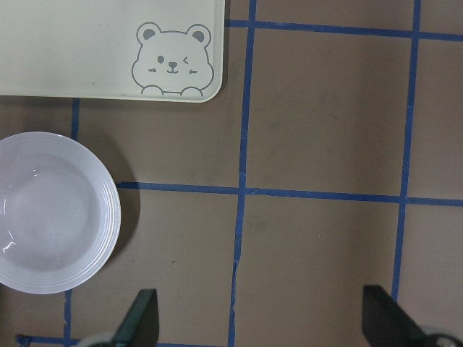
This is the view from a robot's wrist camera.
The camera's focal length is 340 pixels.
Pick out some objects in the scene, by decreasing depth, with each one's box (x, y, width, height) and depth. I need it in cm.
1. white plate: [0, 132, 121, 162]; 48.4 cm
2. white tray: [0, 0, 225, 102]; 47.7 cm

